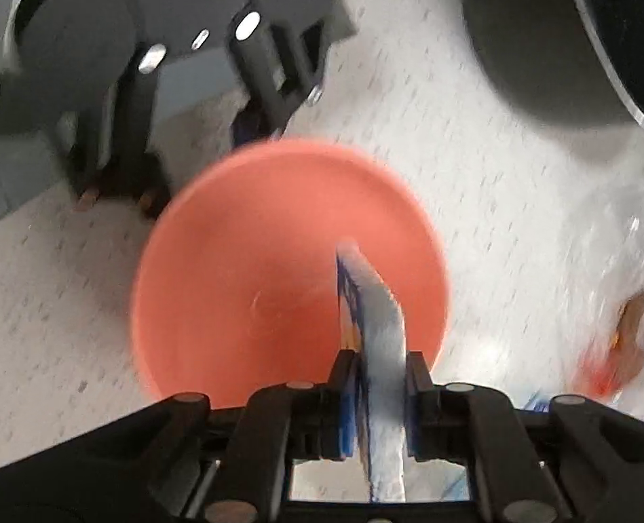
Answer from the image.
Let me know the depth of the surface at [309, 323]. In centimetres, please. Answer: About 25.6 cm from the camera.
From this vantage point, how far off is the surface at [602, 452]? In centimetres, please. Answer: Depth: 6.4 cm.
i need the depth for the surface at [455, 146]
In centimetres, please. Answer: Approximately 31.8 cm.
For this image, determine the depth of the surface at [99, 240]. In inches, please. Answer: 8.6 in or so.
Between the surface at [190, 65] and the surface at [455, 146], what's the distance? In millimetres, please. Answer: Around 177 mm, point to point.
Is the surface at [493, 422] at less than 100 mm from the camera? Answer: Yes
